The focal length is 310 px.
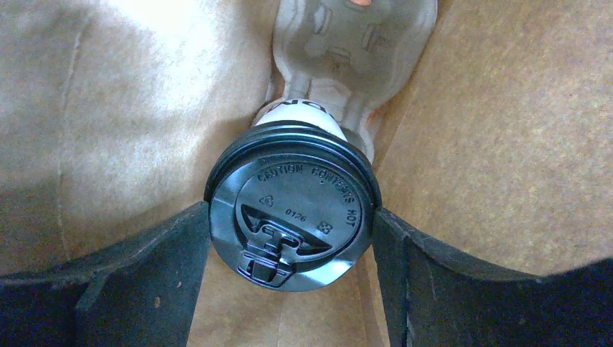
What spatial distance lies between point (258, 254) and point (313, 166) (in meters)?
0.050

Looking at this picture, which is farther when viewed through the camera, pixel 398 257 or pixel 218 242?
pixel 218 242

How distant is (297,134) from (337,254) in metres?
0.059

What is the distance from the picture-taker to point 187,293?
0.116m

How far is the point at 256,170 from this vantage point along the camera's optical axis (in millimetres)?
135

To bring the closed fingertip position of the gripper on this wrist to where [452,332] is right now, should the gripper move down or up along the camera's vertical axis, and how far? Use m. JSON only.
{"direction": "down", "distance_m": 0.017}

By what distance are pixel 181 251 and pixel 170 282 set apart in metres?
0.012

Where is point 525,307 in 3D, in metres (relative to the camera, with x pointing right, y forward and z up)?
(0.035, 0.048, -0.021)

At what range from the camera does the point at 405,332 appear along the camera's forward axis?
9.6 cm

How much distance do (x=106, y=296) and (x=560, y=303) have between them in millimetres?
84

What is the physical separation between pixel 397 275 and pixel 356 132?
157 millimetres

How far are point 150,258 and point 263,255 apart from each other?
0.066m

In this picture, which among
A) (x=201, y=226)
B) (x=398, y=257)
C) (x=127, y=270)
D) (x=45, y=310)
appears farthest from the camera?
(x=201, y=226)

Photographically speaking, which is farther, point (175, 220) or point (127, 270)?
point (175, 220)

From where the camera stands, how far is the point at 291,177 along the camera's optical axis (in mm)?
136

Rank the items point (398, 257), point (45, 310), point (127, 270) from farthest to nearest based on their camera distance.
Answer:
1. point (398, 257)
2. point (127, 270)
3. point (45, 310)

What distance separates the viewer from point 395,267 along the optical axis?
0.342 feet

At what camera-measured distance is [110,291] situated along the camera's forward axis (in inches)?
2.78

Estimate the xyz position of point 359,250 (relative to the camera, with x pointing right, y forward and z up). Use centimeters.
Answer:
(2.6, 14.5, -3.7)

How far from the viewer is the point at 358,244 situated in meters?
0.144

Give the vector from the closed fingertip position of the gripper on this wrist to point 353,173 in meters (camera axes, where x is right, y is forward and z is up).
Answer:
(0.027, -0.015, 0.017)

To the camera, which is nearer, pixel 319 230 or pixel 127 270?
pixel 127 270

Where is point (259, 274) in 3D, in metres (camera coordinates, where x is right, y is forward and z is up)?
(-0.021, 0.150, -0.050)

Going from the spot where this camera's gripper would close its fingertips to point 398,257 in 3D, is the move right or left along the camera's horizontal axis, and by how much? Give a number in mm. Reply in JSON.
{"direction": "right", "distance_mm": 37}

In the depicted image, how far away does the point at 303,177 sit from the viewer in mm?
136

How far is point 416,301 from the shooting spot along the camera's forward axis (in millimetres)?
86

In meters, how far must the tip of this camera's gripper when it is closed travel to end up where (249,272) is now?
0.037
